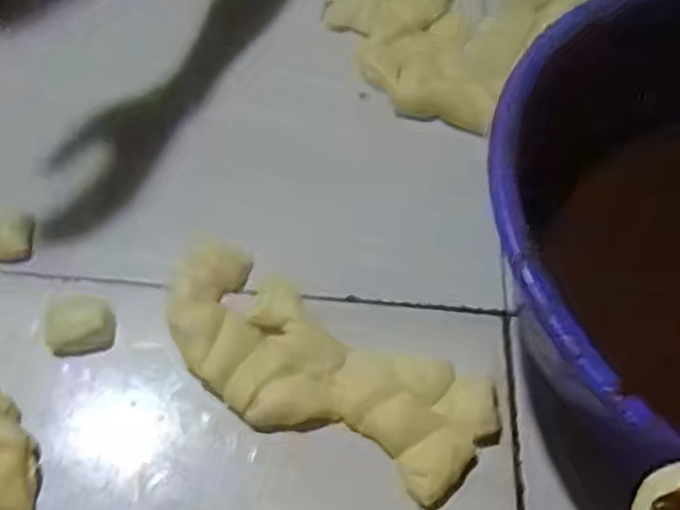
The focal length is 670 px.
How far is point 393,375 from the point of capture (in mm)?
472

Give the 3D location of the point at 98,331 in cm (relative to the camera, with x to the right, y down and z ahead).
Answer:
(-17.5, 5.5, 47.4)

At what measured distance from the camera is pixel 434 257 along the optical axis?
604 mm

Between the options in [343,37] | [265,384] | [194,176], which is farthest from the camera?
[343,37]

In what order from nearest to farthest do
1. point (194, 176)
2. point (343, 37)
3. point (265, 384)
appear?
1. point (265, 384)
2. point (194, 176)
3. point (343, 37)

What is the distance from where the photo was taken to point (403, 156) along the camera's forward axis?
0.616 meters

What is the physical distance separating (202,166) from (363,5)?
24.6 cm

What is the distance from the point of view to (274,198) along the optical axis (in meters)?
0.598

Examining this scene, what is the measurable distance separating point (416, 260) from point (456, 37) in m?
0.229

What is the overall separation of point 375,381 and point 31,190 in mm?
355

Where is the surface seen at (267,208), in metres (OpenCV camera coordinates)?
(-0.064, -0.041, 0.594)

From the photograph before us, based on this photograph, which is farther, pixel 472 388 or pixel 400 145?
pixel 400 145

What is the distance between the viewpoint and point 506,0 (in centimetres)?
72.0

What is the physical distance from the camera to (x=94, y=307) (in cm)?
47.2

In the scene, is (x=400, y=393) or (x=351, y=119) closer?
(x=400, y=393)

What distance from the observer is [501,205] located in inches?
15.42

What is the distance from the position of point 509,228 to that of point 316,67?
0.324 meters

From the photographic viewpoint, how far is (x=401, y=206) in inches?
24.04

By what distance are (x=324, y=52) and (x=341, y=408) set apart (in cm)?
35.4

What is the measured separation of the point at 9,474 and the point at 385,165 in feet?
1.288

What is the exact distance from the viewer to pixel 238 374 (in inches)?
17.90

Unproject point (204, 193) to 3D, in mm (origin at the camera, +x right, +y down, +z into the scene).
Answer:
(-118, -53, 583)

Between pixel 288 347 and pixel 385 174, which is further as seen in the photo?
pixel 385 174
